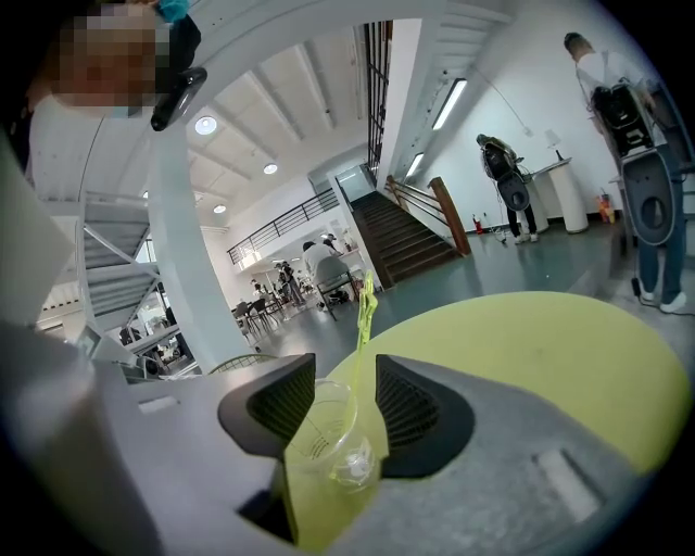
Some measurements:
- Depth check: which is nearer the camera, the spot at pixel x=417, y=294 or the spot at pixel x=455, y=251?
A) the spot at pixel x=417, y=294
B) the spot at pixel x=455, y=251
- A
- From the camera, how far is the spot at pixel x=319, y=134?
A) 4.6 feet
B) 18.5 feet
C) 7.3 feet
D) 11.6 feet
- B
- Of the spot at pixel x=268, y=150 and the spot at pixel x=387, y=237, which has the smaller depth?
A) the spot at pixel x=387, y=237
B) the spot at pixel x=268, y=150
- A
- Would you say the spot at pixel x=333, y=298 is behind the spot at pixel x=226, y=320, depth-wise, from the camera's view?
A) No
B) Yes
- B
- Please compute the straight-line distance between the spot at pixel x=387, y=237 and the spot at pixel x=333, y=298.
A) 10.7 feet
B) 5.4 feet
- B
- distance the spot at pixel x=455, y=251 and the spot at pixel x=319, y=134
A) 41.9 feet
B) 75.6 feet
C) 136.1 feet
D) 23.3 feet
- D
